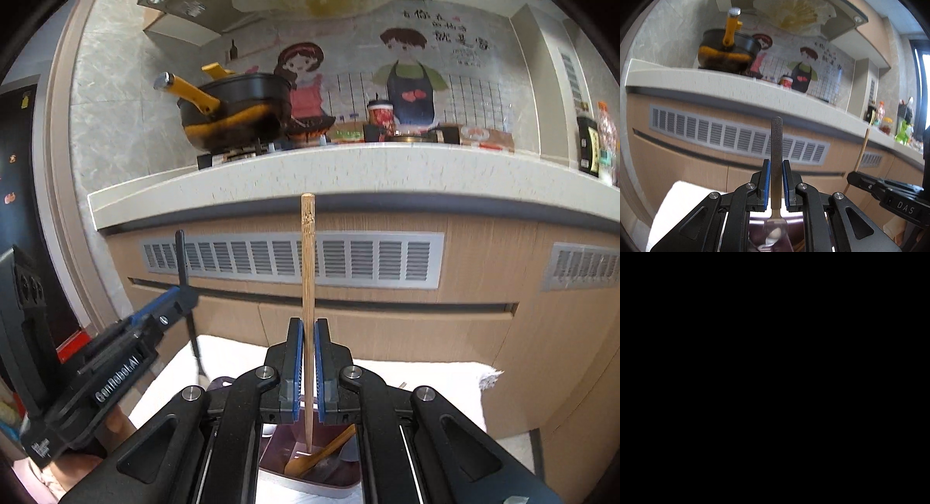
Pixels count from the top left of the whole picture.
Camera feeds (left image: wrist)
Checking the stone counter at (349, 170) against pixel (254, 259), the one with less depth is the stone counter at (349, 170).
The distance from the camera to the wooden chopstick at (308, 272) comes out to 113 millimeters.
Comparing pixel (174, 181) and the wooden spoon at (321, 452), the more distant object is pixel (174, 181).
As for pixel (137, 123) and pixel (390, 231), the farther away is pixel (137, 123).
From the viewpoint of this photo, pixel (163, 256) is 441 millimeters away.
The depth gap between pixel (277, 413) and the farther pixel (296, 450) is 180 millimeters.
